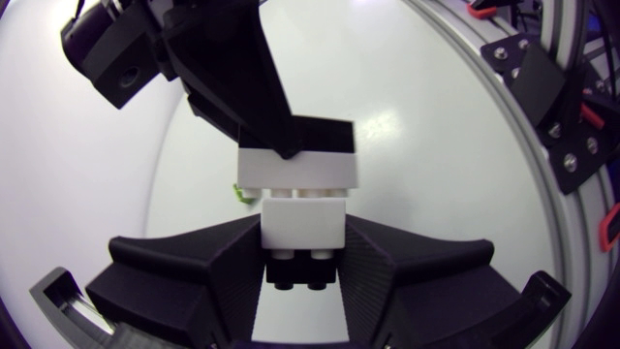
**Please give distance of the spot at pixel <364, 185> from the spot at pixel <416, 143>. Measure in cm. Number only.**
6.8

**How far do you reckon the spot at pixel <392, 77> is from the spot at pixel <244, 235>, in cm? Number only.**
25.7

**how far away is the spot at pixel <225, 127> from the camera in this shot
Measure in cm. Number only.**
13.3

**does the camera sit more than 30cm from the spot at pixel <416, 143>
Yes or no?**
no

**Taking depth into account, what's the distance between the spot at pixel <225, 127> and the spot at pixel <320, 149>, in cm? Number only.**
6.4

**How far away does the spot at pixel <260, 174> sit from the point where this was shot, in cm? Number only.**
10.0

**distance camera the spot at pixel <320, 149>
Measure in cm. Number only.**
11.0

